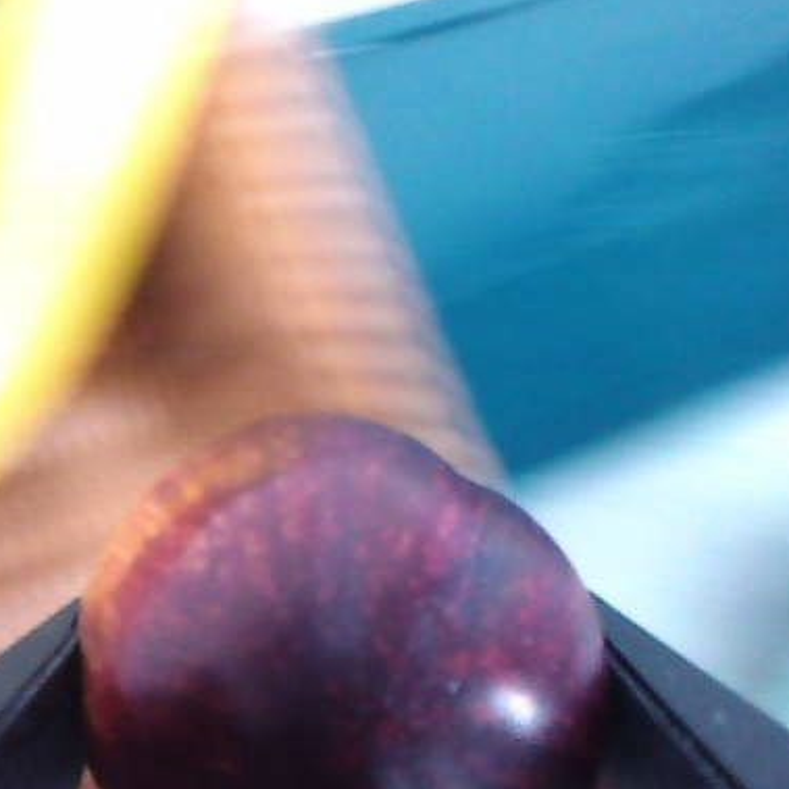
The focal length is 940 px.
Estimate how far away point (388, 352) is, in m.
0.220
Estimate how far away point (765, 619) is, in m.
0.288
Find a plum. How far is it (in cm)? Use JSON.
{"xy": [346, 671], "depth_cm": 9.4}
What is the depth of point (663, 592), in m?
0.284
